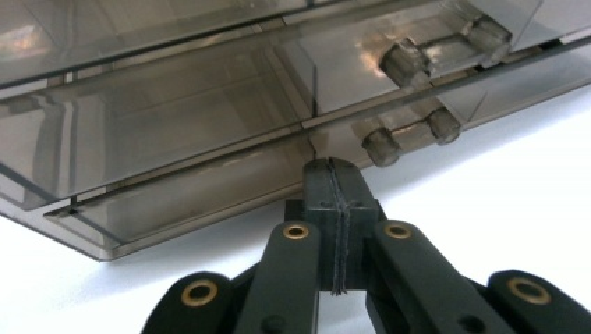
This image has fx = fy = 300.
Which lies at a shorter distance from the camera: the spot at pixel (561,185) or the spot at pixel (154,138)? spot at pixel (154,138)
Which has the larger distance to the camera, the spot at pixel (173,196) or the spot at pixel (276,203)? spot at pixel (276,203)
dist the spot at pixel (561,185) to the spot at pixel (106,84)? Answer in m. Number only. 0.158
